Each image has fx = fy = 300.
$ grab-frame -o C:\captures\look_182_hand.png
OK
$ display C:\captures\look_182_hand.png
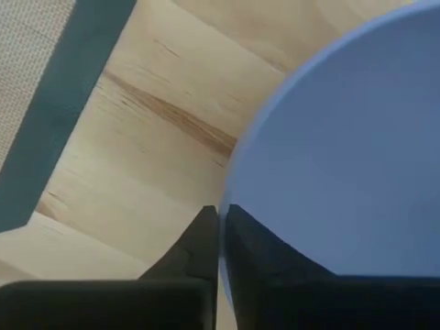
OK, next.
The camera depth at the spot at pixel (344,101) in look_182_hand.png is 132 millimeters.
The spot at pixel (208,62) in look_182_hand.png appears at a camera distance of 157 millimeters.
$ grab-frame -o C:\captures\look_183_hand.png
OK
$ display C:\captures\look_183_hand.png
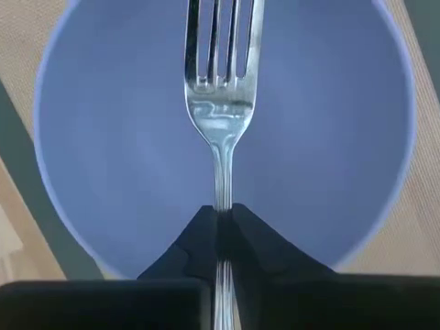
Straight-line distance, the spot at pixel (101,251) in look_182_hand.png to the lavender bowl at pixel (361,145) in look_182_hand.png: 156 millimeters.
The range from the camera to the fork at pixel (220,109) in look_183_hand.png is 110 millimeters.
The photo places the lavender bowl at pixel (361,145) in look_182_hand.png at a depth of 144 millimeters.
